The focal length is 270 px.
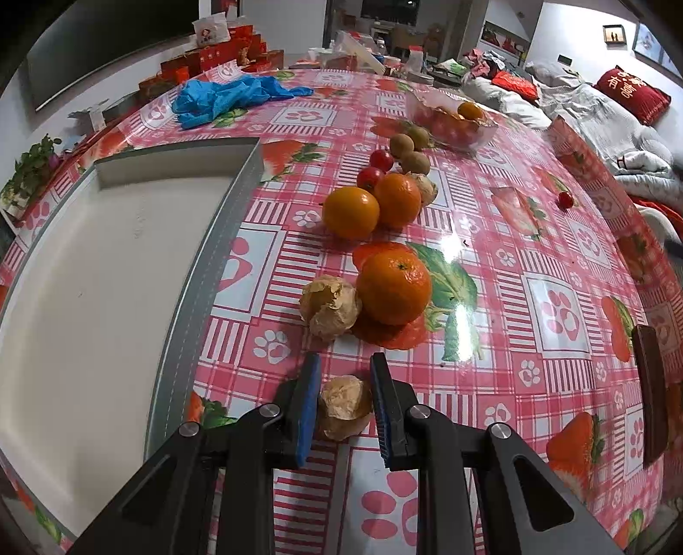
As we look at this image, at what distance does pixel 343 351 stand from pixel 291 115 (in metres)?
0.309

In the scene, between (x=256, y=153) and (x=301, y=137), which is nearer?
(x=256, y=153)

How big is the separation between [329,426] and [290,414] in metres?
0.032

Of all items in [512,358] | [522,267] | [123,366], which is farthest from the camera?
[522,267]

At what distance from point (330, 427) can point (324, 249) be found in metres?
0.107

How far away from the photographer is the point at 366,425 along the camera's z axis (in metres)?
0.104

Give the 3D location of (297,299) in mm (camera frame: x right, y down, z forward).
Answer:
(-25, 12, 147)

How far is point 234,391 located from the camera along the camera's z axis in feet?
0.377

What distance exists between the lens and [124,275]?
14.0 centimetres

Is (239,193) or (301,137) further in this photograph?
(301,137)

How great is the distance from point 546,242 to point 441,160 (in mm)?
142

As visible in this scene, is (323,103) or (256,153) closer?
(256,153)

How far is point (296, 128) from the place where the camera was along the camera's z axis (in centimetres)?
27.2

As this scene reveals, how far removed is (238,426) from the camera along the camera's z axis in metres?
0.066

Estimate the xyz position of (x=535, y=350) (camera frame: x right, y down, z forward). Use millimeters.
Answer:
(131, 47, 140)

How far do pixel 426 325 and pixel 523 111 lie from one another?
1.818m

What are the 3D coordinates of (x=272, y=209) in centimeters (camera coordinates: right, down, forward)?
(-5.1, -5.1, 18.8)

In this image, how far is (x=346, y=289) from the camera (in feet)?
0.412

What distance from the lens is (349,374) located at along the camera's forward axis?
0.126m

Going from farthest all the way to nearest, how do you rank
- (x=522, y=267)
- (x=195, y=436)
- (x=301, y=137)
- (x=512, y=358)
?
(x=301, y=137), (x=522, y=267), (x=512, y=358), (x=195, y=436)

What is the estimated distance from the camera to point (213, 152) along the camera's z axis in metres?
0.189

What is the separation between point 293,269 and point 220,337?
0.194ft

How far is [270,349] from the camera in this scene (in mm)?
130
